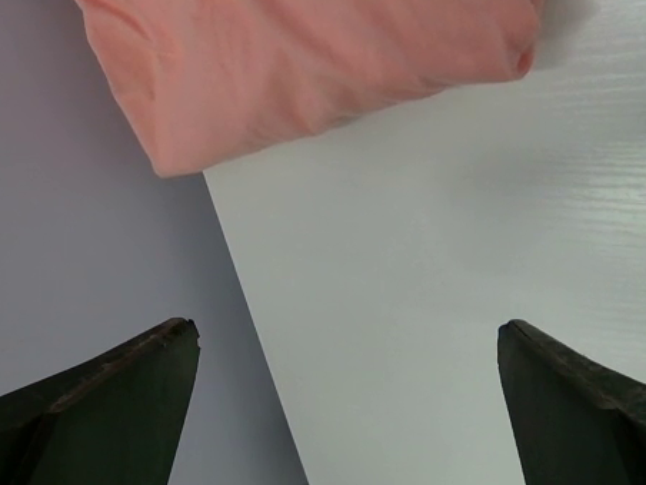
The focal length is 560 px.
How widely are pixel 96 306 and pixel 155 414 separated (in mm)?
248

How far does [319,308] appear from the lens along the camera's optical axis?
1.108 feet

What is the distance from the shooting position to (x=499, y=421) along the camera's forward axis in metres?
0.280

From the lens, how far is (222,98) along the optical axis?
259 millimetres

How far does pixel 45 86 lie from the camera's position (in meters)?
0.317

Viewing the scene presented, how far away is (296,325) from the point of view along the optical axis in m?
0.361

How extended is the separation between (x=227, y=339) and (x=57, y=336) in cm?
12.3

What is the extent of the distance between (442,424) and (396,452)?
55 millimetres

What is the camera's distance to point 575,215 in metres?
0.208

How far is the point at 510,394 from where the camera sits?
0.131 meters

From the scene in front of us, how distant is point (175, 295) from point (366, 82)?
0.773 feet

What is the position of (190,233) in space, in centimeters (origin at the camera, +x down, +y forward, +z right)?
(-0.5, 39.0, -9.0)

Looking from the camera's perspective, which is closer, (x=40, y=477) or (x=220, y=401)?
(x=40, y=477)

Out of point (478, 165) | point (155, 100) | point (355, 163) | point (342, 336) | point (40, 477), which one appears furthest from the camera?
point (342, 336)

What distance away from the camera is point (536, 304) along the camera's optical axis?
23.6 centimetres

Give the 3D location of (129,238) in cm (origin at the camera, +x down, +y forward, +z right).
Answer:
(-0.2, 35.9, -12.0)

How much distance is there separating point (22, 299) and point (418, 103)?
239 millimetres

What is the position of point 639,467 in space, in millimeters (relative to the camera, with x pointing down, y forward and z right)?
(29, 67, 41)

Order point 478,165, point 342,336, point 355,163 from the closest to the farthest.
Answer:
point 478,165
point 355,163
point 342,336

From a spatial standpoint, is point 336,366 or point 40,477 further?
point 336,366

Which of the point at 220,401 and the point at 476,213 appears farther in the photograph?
the point at 220,401

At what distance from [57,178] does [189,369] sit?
22.4cm

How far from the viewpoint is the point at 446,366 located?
288 millimetres
